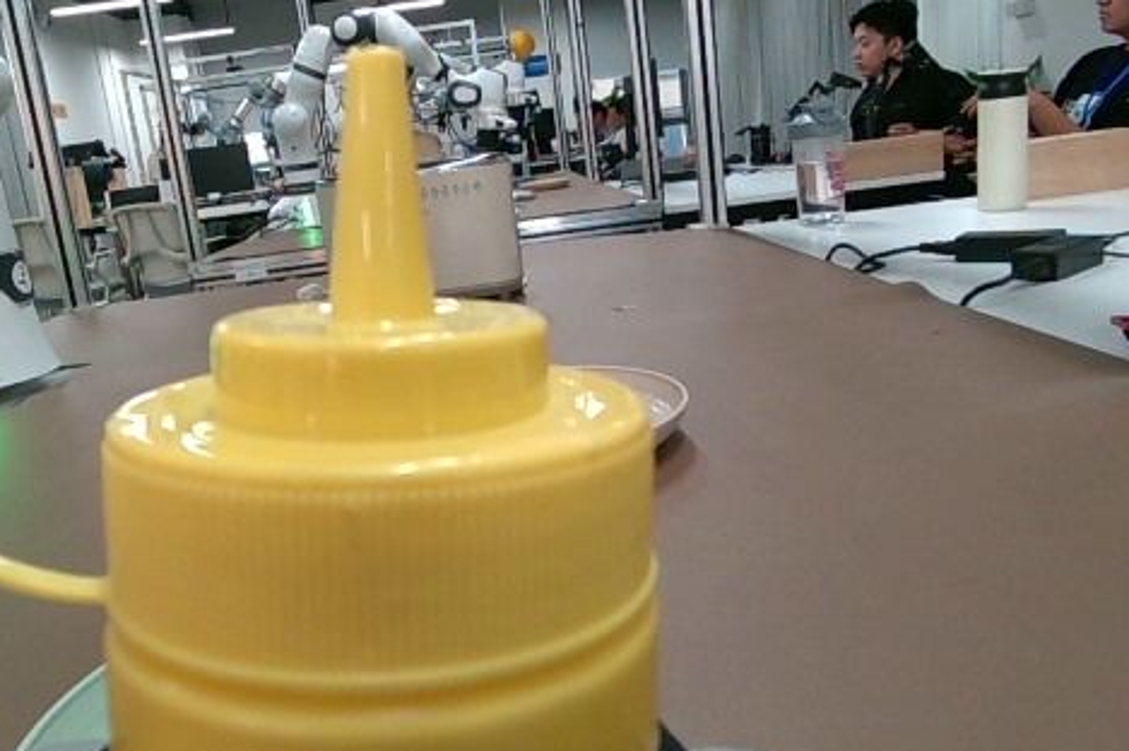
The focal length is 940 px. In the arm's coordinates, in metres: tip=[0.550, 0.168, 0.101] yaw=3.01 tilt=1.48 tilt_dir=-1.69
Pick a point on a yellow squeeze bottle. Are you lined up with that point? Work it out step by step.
Yellow squeeze bottle: pixel (383, 610)
Going straight down, the gripper lands: below the image
Gap right in the image ≈ 0.010 m
Gap up in the image ≈ -0.075 m, after correcting for the viewing angle (in raw pixels, the point is above the landing spot)
Image right, in the arm's axes = (cos(yaw), sin(yaw)) = (cos(3.01), sin(3.01)) = (-0.991, 0.131)
Image up, in the arm's axes = (-sin(yaw), cos(yaw)) = (-0.131, -0.991)
Move = gap right × image right + gap up × image up = 0.010 × (-0.991, 0.131) + (-0.075) × (-0.131, -0.991) = (0.000, 0.076) m
Target = tip + move = (0.550, 0.168) + (0.000, 0.076) = (0.550, 0.244) m
Length of the move = √(0.000² + 0.076²) = 0.076 m
Lined up (within 0.02 m)? 0.076 ≥ 0.02, so no
